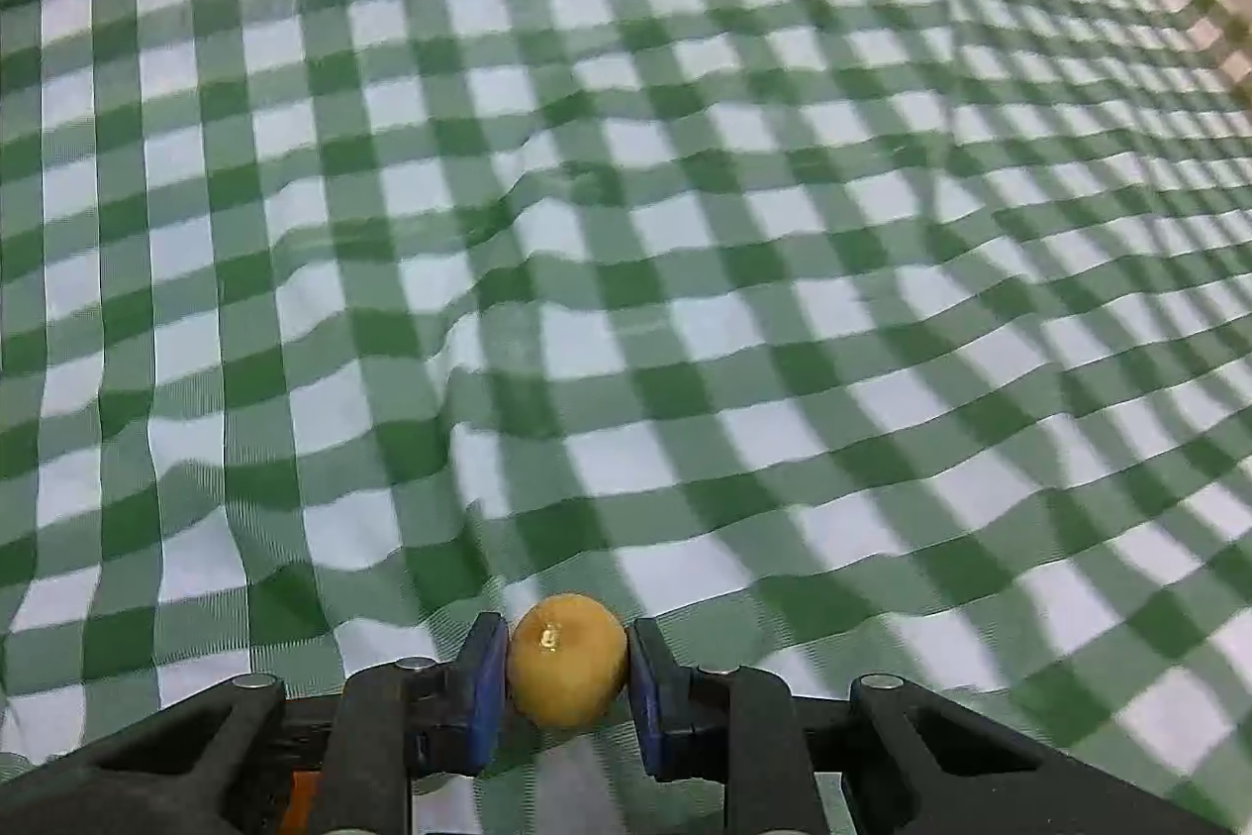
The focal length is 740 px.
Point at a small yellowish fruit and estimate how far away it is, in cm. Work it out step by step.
Position in the image: (568, 644)
Endpoints: (566, 594), (566, 729)
Size in pixels = 729 - 594 = 135 px
True size: about 2.5 cm
Depth = focal length * true size / size in pixels = 740 * 2.5 / 135 = 13.7 cm
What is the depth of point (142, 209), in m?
0.309
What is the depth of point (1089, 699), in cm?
16.6
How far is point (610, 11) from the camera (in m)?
0.377
